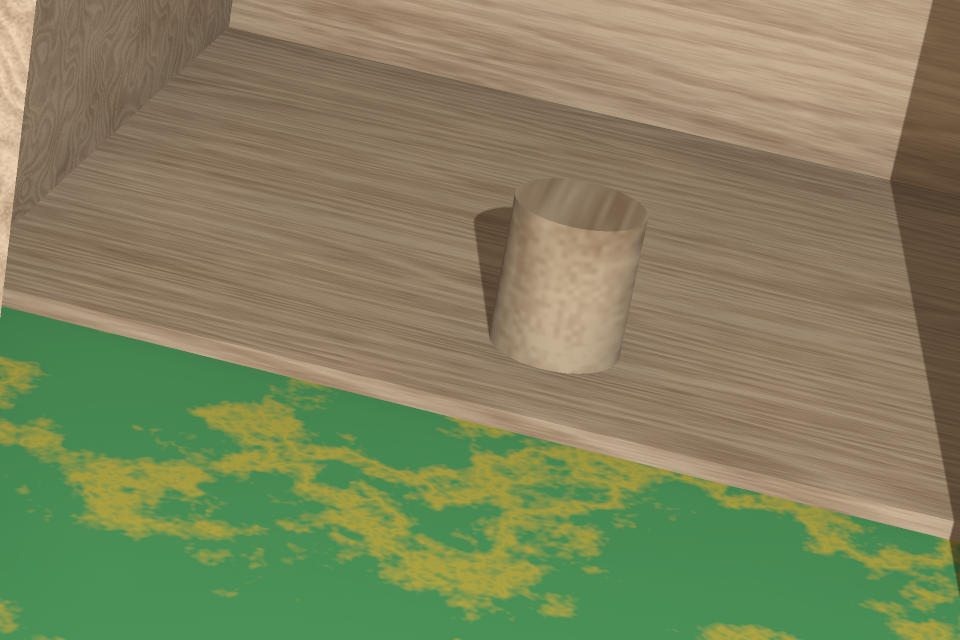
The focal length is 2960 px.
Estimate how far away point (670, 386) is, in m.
0.910
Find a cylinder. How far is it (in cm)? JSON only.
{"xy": [567, 275], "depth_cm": 89.3}
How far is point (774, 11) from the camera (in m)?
1.108
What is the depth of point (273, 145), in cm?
104.4
